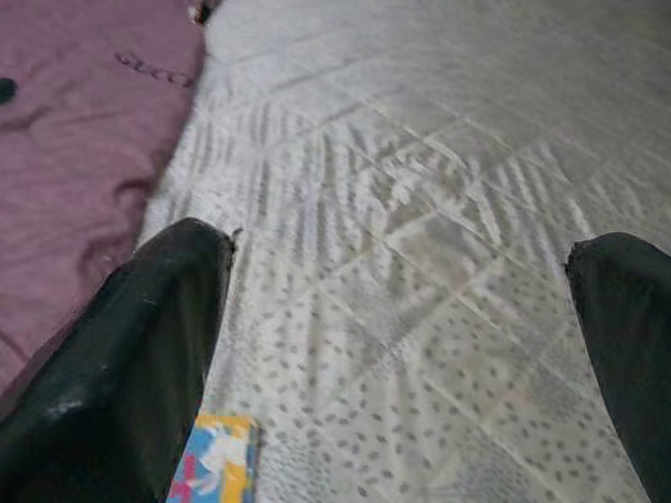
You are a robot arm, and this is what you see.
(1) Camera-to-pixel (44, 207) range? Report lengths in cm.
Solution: 48.6 centimetres
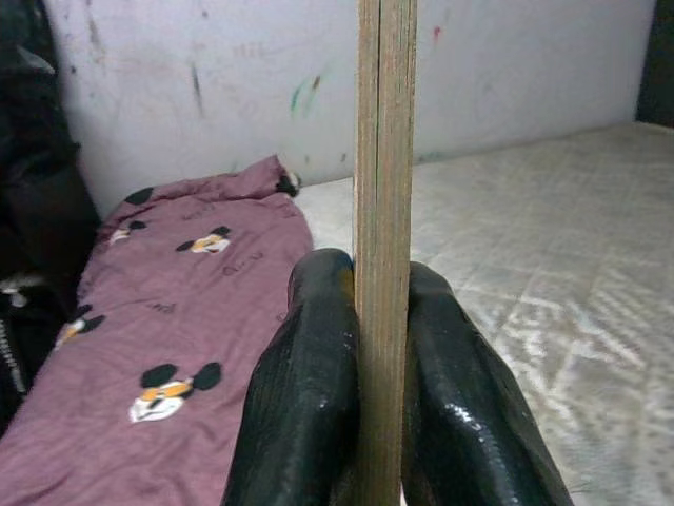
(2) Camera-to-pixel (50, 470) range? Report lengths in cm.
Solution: 52.0 centimetres
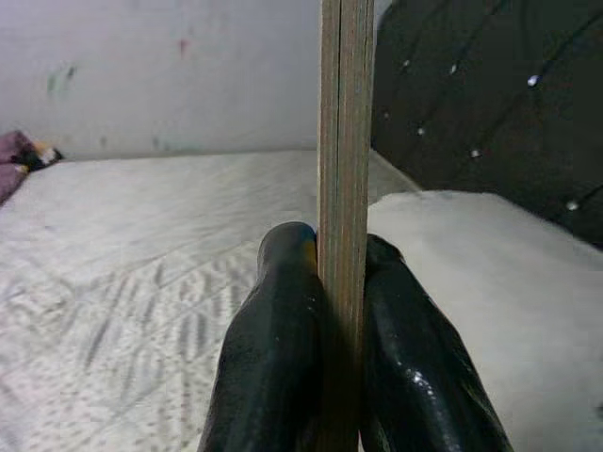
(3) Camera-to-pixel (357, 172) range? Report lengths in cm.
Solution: 7.5 centimetres
